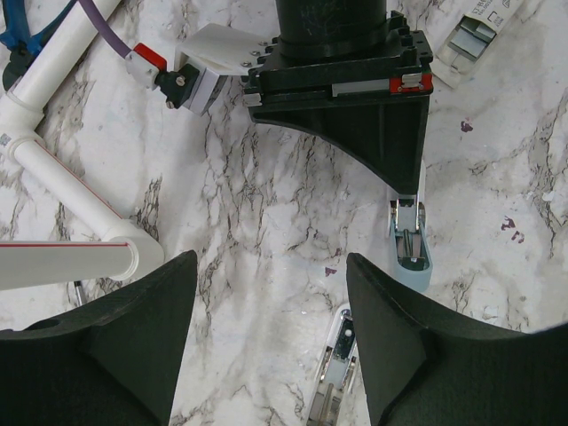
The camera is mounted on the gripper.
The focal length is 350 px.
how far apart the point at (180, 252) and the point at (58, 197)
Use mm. approx. 123 millimeters
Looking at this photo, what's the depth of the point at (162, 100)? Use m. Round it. approx. 0.32 meters
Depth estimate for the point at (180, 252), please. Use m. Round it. approx. 0.30 meters
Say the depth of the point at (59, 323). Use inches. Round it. approx. 3 inches
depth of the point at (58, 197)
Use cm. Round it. approx. 31 centimeters
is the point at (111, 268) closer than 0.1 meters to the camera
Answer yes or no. no
